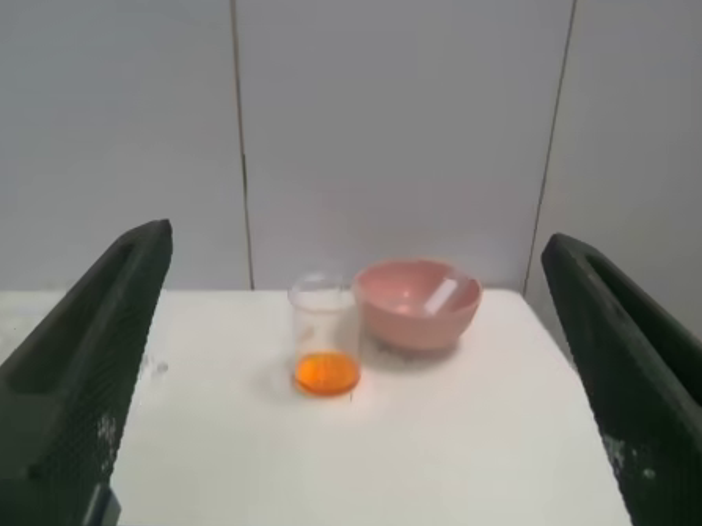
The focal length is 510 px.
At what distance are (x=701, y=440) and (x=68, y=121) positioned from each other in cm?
71.7

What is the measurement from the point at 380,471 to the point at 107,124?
52.6 centimetres

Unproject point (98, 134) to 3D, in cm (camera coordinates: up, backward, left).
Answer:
(16.6, -63.4, 32.6)

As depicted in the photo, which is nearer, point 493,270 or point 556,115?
point 556,115

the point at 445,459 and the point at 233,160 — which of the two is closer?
the point at 445,459

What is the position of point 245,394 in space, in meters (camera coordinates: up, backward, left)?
(-0.139, -0.531, 0.112)

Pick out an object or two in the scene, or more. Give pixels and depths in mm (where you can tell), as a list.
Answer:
- beaker [324, 336]
- pale tube [443, 297]: 646 mm

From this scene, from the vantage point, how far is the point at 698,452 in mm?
74

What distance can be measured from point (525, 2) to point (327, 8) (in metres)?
0.23

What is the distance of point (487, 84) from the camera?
2.095ft

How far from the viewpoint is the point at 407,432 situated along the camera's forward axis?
0.49m

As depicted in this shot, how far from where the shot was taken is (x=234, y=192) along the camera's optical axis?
676mm

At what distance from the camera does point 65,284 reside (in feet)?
2.35

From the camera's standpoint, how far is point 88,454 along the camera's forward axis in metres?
0.07

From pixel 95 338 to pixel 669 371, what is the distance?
0.09 m

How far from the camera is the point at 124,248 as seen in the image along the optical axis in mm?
103

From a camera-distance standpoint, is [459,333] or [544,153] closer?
[459,333]

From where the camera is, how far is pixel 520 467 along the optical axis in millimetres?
459
